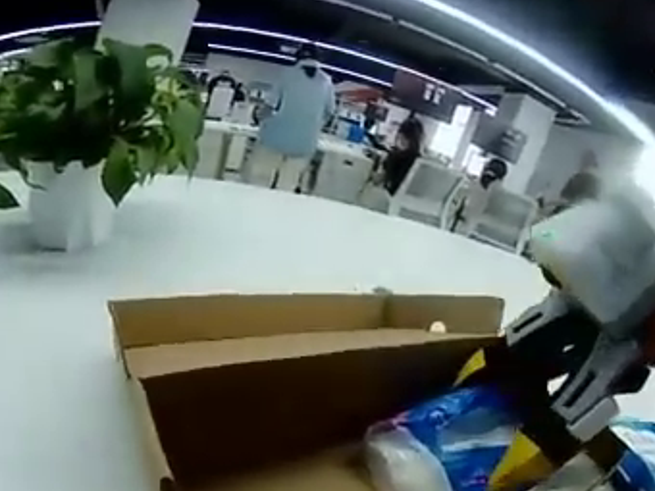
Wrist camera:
**Question:** Find which of the cardboard shoe box at (251, 413) and the potted plant at (83, 128) lies farther from the camera.
**Answer:** Out of the cardboard shoe box at (251, 413) and the potted plant at (83, 128), the one further from the camera is the potted plant.

**Question:** Compute the depth of point (334, 438) in camera coordinates. I need it in cm.
**Answer:** The range from the camera to point (334, 438) is 27cm.

**Question:** Give the depth of point (403, 155) relative to the camera. I need it in cm.
**Answer:** Looking through the camera, point (403, 155) is about 275cm away.

**Question:** From where this photo was taken, how far away is point (303, 397)? I need it in cm.
**Answer:** The estimated depth of point (303, 397) from the camera is 23cm.

**Question:** If you measured from the camera, would point (513, 66) or point (189, 484) be closer?
**Answer:** Of the two, point (513, 66) and point (189, 484), the one nearest the camera is point (189, 484).

**Question:** Can you estimate how far the potted plant at (83, 128) is from the cardboard shoe box at (251, 413)? I need it in cm.
**Answer:** The distance from the cardboard shoe box at (251, 413) to the potted plant at (83, 128) is 39cm.

**Question:** Find the distance between point (382, 166) and the camera. I need it in cm.
**Answer:** The depth of point (382, 166) is 294cm.

**Question:** Camera distance of point (270, 258)? I need it in cm.
**Answer:** The camera depth at point (270, 258) is 61cm.

